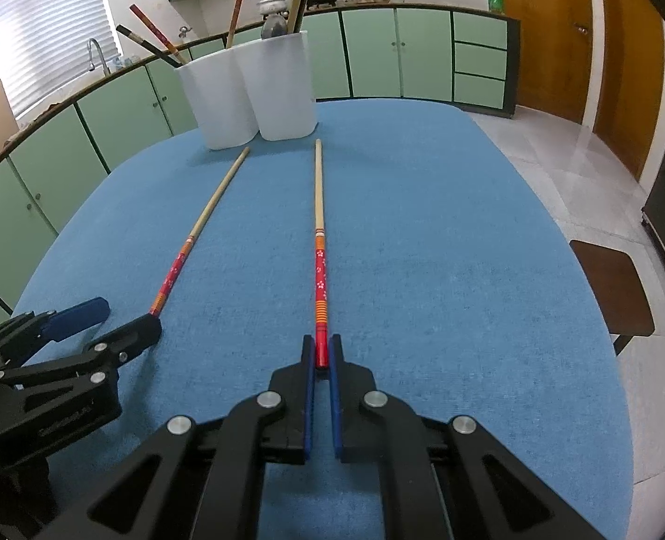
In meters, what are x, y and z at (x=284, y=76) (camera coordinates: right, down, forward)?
(-0.046, -0.196, 0.240)

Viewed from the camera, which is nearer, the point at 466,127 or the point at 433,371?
the point at 433,371

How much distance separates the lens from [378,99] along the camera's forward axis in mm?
369

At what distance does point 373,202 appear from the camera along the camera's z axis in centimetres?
20.0

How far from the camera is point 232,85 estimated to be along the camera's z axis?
25.1cm

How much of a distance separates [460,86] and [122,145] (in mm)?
2097

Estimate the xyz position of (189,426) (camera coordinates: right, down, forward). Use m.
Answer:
(-0.036, 0.040, 0.059)

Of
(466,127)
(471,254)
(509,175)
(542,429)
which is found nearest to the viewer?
(542,429)

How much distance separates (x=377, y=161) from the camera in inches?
9.47

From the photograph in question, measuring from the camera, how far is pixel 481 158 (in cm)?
23.4

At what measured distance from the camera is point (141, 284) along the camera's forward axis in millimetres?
177

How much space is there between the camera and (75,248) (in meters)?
0.23

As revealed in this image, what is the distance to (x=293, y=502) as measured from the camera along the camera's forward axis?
0.09 meters

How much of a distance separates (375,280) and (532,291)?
9.4cm

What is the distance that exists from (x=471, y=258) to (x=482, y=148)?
0.17m

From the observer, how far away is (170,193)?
0.855 ft

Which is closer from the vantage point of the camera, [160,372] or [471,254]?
[160,372]

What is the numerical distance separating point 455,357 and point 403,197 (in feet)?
0.41

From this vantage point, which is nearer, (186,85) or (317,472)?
(317,472)

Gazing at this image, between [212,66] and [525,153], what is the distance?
159.7 cm

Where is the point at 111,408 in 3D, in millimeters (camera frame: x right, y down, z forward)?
(-86, 55, 78)

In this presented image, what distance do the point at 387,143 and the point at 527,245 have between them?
0.557 ft

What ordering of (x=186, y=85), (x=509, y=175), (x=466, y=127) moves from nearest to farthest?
(x=509, y=175) → (x=186, y=85) → (x=466, y=127)
